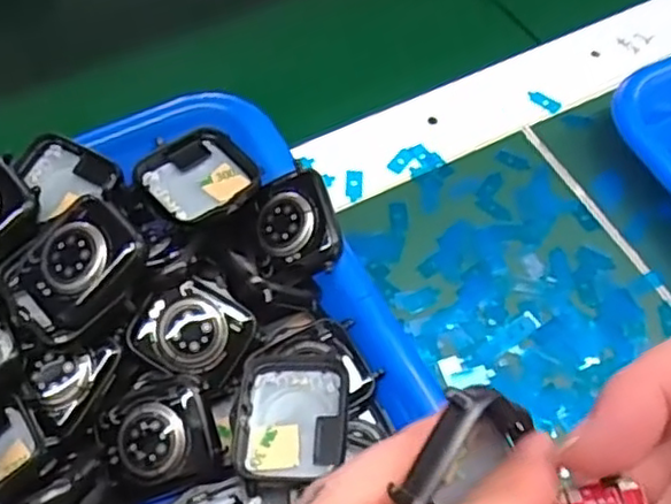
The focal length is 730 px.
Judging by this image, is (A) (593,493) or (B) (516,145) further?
(B) (516,145)

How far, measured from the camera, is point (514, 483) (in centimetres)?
15.0

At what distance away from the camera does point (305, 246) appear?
280 mm

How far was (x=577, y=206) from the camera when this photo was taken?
1.091 feet

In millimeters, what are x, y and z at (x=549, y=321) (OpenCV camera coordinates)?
(89, 29, 305)

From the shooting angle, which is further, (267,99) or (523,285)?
(267,99)

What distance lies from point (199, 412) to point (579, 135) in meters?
0.225

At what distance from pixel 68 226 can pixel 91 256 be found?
0.048ft

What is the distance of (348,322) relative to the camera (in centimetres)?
27.4

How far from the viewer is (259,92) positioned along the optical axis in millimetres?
1117

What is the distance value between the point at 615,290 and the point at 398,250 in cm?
9.4

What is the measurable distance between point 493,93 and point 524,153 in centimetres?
3.7

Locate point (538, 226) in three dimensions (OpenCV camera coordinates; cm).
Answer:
(9.0, -1.2, 32.7)

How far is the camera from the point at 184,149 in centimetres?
29.8

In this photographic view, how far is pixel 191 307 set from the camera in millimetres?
268

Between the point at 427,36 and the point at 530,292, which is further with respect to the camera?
the point at 427,36

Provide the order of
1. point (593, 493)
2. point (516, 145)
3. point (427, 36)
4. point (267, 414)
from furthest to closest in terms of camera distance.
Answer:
point (427, 36) → point (516, 145) → point (267, 414) → point (593, 493)

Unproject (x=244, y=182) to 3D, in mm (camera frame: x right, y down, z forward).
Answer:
(-37, -28, 297)

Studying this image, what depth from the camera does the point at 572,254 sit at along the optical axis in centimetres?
32.1

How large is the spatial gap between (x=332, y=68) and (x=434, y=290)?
83.2cm

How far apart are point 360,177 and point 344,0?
785 millimetres

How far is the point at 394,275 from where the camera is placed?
1.028ft

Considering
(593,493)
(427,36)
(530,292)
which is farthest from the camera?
(427,36)
